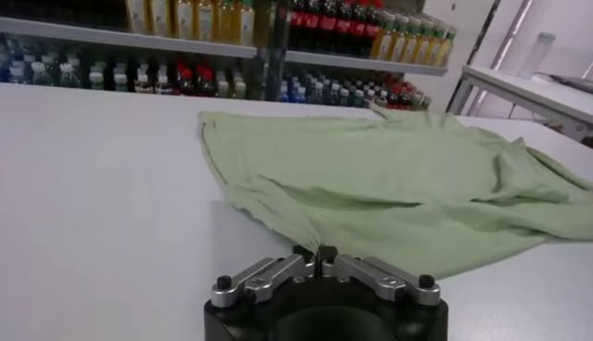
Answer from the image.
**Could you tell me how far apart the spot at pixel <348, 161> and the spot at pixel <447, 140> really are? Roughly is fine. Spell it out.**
Twenty-three centimetres.

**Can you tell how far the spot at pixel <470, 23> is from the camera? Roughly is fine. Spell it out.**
One hundred eighty-five centimetres.

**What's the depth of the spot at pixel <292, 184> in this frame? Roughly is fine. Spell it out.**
Thirty-three centimetres.

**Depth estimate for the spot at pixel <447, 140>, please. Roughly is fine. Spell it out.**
Fifty-two centimetres.

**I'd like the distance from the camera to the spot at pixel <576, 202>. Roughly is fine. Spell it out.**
Forty-three centimetres.

